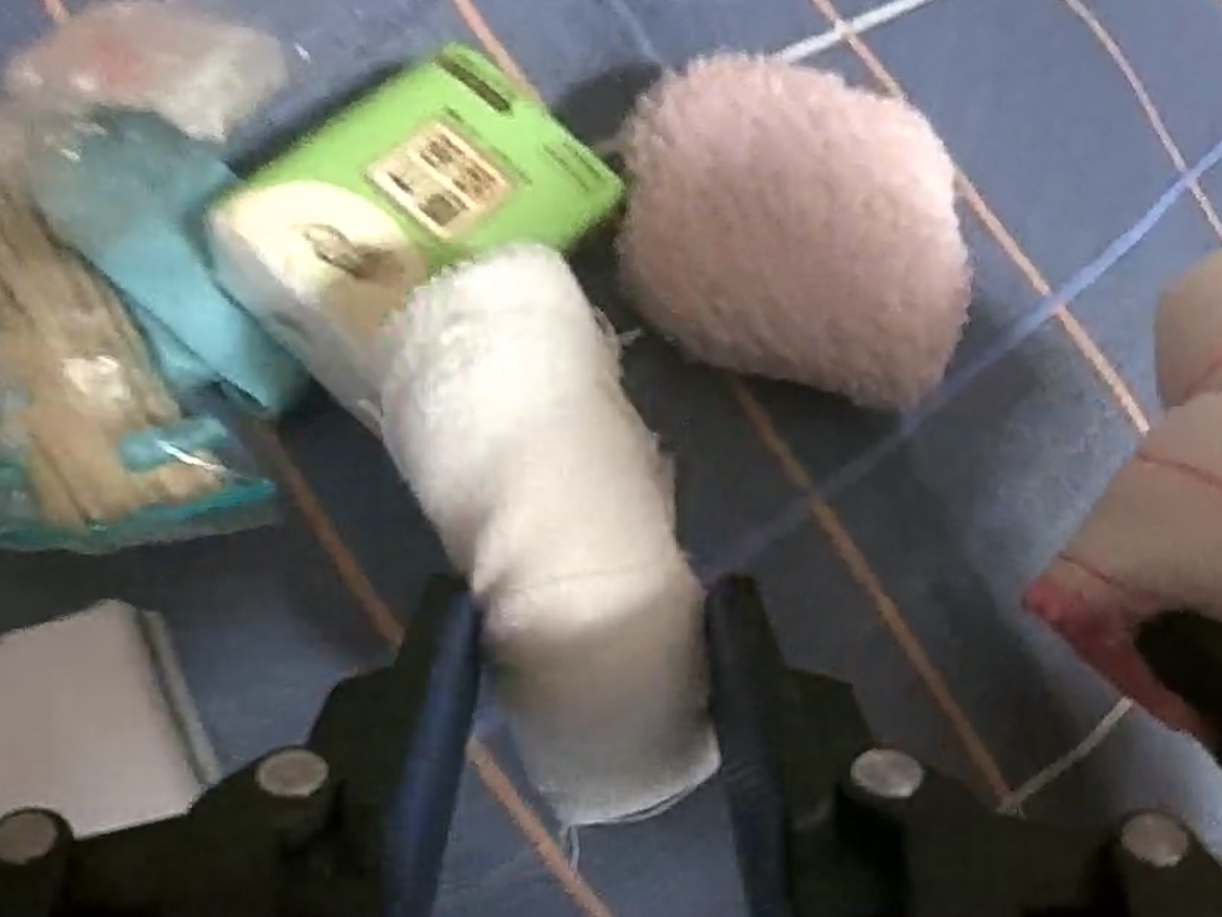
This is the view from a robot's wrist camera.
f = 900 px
Pushing the green box @ x=416, y=170 leftward: does that bring it nearer the image centre? Answer in JSON.
=> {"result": "no"}
Want the green box @ x=416, y=170 farther from the image centre? Push it from which side, left or right? Answer in JSON.
=> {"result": "right"}
